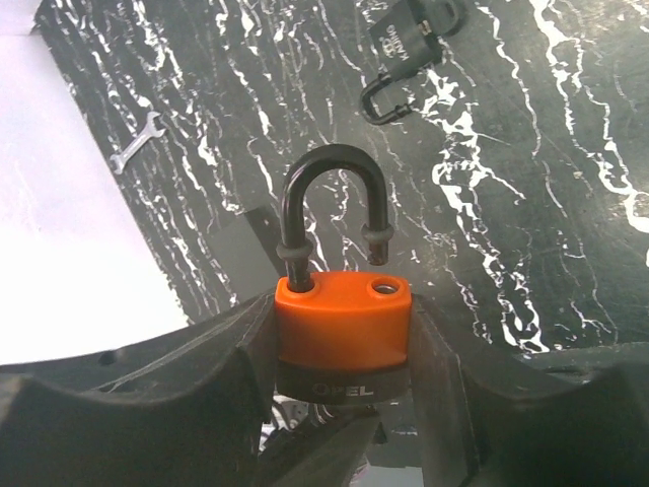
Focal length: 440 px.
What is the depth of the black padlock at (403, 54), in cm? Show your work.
Real size ≈ 5.6 cm
Edges: (371, 36), (424, 66)
Size in pixels = sqrt((424 - 371)^2 + (66 - 36)^2) = 61 px
Depth = focal length * real size / size in pixels = 440 * 5.6 / 61 = 40.4 cm
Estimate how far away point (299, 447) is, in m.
0.128
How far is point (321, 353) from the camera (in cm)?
13.3
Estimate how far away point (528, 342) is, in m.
0.448
